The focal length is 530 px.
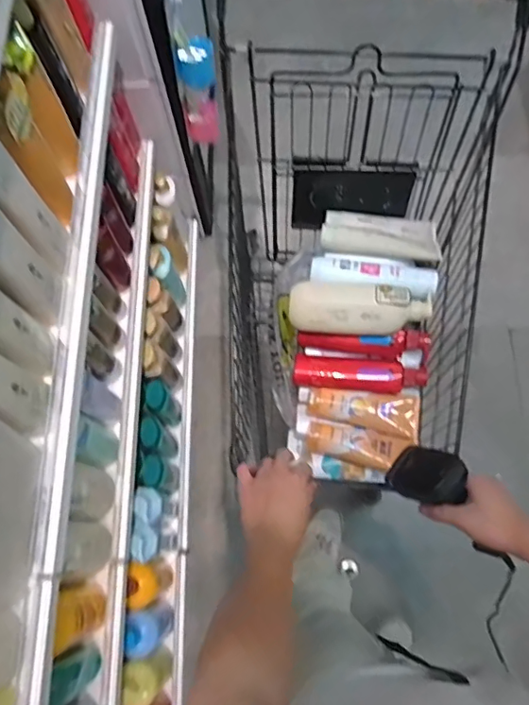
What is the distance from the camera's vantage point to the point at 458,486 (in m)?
0.62

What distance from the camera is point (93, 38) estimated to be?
0.87 m

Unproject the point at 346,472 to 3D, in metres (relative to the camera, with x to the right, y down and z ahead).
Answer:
(0.140, 0.207, 0.903)

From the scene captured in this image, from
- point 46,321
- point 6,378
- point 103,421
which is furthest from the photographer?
point 103,421

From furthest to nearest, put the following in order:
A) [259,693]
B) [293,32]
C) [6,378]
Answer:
1. [293,32]
2. [6,378]
3. [259,693]

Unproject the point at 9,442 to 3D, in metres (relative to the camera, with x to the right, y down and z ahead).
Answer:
(-0.291, 0.103, 0.601)

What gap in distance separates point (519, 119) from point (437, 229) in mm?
1133

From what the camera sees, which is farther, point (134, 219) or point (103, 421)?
point (134, 219)

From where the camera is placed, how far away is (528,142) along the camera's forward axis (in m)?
1.80

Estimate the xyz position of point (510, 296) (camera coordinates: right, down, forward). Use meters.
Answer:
(0.743, -0.170, 1.586)

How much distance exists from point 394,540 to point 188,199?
1059 millimetres

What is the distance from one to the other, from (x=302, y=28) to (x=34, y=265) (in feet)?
6.35

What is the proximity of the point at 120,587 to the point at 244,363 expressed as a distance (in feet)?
1.64

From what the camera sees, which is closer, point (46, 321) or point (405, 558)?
point (46, 321)

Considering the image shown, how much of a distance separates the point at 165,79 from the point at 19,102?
1.821 feet

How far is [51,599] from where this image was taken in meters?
0.64

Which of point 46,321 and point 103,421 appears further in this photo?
point 103,421

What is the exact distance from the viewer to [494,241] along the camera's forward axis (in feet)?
5.22

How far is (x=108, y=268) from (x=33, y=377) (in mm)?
384

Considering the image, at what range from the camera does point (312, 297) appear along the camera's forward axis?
3.016 ft

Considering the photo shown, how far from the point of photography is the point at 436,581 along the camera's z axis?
1.28 m

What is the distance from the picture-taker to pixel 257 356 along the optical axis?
3.803ft

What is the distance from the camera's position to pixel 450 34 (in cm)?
186.2
